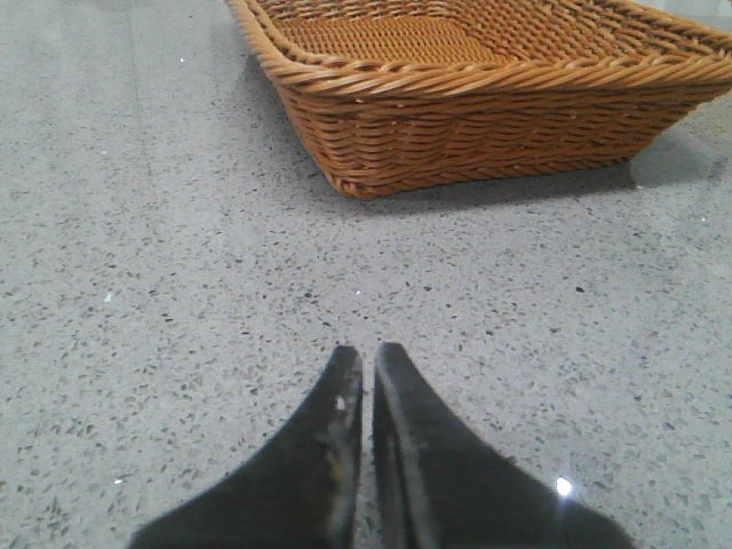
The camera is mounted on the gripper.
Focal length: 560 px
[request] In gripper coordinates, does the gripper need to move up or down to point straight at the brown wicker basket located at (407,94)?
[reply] up
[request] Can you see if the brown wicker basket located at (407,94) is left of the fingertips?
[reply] no
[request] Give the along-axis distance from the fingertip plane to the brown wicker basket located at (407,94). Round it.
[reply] 4 inches
